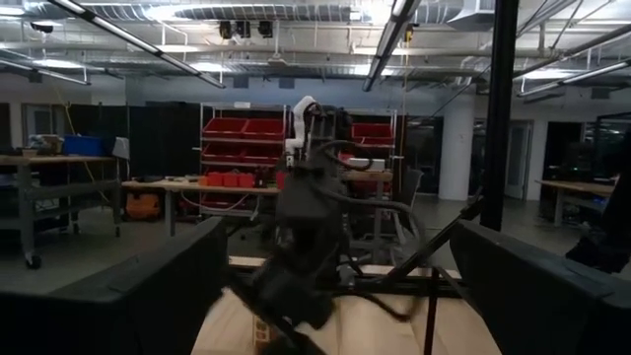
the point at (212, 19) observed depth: 382.4 centimeters
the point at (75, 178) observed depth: 357.0 centimeters
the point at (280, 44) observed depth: 454.1 centimeters
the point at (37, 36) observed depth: 462.5 centimeters
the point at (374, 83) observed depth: 531.4 centimeters
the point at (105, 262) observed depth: 298.8 centimeters
